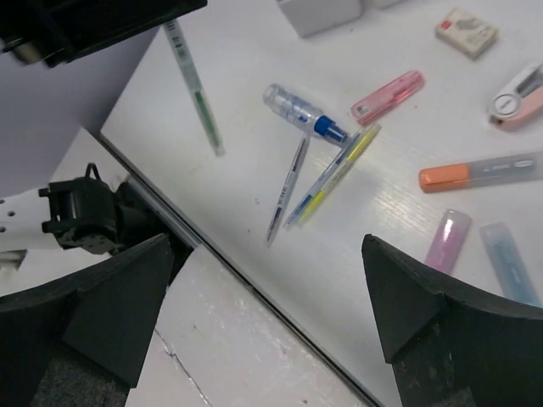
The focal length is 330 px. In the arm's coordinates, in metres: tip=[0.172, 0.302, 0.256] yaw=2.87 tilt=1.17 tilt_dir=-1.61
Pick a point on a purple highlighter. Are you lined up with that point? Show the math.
Purple highlighter: pixel (455, 224)
Going straight down, the gripper lands at: (383, 267)
Offset right in the picture ≈ 0.073 m
Offset up in the picture ≈ 0.040 m
Picture right, in the arm's axes = (cos(yaw), sin(yaw)) = (cos(2.87), sin(2.87)) = (-0.963, 0.268)
Picture up, in the arm's axes = (-sin(yaw), cos(yaw)) = (-0.268, -0.963)
Move = offset right * picture right + offset up * picture up = 0.073 * (-0.963, 0.268) + 0.040 * (-0.268, -0.963) = (-0.081, -0.019) m
Goal = tip + move = (0.172, 0.302) + (-0.081, -0.019) = (0.091, 0.283) m
Length of the move = sqrt((-0.081)^2 + (-0.019)^2) = 0.083 m
Lined up (within 0.02 m)? 0.083 >= 0.02, so no
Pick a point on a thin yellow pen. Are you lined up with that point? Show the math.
Thin yellow pen: pixel (345, 165)
Going straight down, the gripper lands at: (383, 267)
Offset right in the picture ≈ -0.034 m
Offset up in the picture ≈ 0.119 m
Picture right, in the arm's axes = (cos(yaw), sin(yaw)) = (cos(2.87), sin(2.87)) = (-0.963, 0.268)
Picture up, in the arm's axes = (-sin(yaw), cos(yaw)) = (-0.268, -0.963)
Move = offset right * picture right + offset up * picture up = -0.034 * (-0.963, 0.268) + 0.119 * (-0.268, -0.963) = (0.001, -0.124) m
Goal = tip + move = (0.172, 0.302) + (0.001, -0.124) = (0.173, 0.178) m
Length of the move = sqrt(0.001^2 + (-0.124)^2) = 0.124 m
Lined up (within 0.02 m)? 0.124 >= 0.02, so no
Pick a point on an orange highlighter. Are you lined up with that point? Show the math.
Orange highlighter: pixel (519, 167)
Going straight down, the gripper lands at: (383, 267)
Offset right in the picture ≈ 0.132 m
Offset up in the picture ≈ 0.088 m
Picture right, in the arm's axes = (cos(yaw), sin(yaw)) = (cos(2.87), sin(2.87)) = (-0.963, 0.268)
Picture up, in the arm's axes = (-sin(yaw), cos(yaw)) = (-0.268, -0.963)
Move = offset right * picture right + offset up * picture up = 0.132 * (-0.963, 0.268) + 0.088 * (-0.268, -0.963) = (-0.151, -0.049) m
Goal = tip + move = (0.172, 0.302) + (-0.151, -0.049) = (0.021, 0.253) m
Length of the move = sqrt((-0.151)^2 + (-0.049)^2) = 0.159 m
Lined up (within 0.02 m)? 0.159 >= 0.02, so no
